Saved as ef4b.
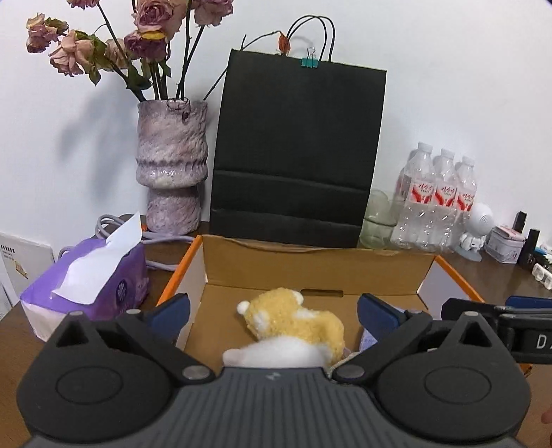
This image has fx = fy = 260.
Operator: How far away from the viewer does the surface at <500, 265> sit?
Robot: 48.8 cm
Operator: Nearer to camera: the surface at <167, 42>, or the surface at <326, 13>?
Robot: The surface at <167, 42>
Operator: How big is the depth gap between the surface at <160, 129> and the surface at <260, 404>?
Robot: 32.4 cm
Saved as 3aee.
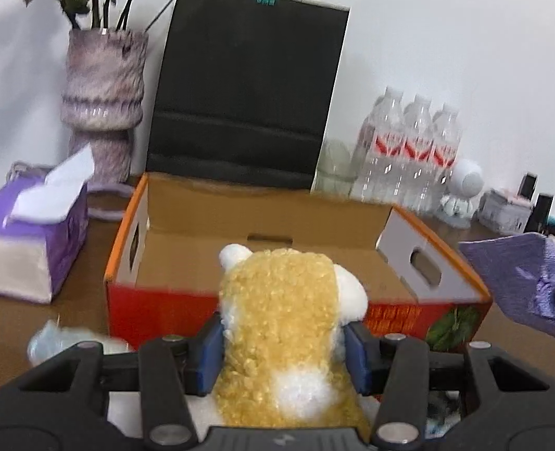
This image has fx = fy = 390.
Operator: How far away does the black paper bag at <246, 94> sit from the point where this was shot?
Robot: 54.1 cm
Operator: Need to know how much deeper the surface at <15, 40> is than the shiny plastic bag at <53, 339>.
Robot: 32.6 cm
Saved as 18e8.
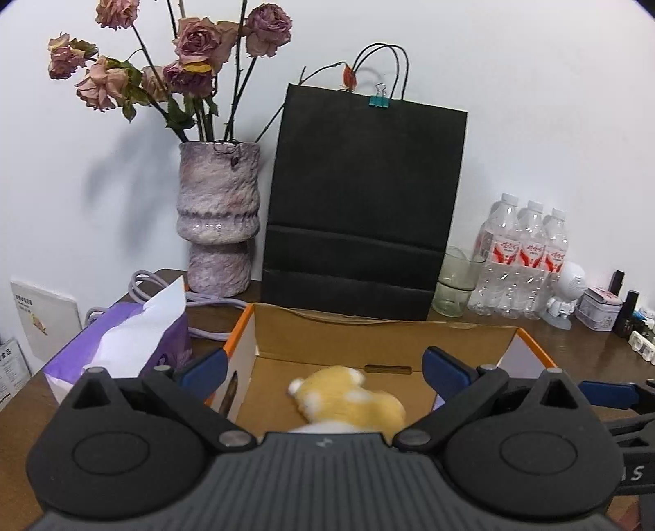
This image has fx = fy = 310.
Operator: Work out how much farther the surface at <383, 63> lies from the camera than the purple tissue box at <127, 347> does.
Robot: 21.9 cm
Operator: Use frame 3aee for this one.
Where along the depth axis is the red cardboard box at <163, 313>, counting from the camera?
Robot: 25.3 cm
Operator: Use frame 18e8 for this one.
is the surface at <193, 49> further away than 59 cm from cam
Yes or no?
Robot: No
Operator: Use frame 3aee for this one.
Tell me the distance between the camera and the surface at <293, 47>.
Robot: 52.2 cm
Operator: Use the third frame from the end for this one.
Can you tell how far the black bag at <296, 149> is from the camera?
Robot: 39.8 cm
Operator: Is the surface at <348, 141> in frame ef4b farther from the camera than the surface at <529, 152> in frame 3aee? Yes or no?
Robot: No
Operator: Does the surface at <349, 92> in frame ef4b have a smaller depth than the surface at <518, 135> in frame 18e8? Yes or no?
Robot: Yes
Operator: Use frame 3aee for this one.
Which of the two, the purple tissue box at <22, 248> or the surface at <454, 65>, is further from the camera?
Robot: The surface at <454, 65>
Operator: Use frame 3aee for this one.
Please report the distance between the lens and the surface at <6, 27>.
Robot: 51.5 cm
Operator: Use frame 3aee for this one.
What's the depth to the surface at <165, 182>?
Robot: 44.6 cm
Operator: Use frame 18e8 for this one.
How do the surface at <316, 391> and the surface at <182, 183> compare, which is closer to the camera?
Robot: The surface at <316, 391>
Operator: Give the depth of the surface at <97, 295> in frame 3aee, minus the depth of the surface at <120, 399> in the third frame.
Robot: 26.8 cm
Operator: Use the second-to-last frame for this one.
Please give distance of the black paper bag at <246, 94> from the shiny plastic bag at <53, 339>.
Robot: 43.5 cm
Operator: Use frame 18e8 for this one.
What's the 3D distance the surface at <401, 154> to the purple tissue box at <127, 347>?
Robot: 38.3 cm
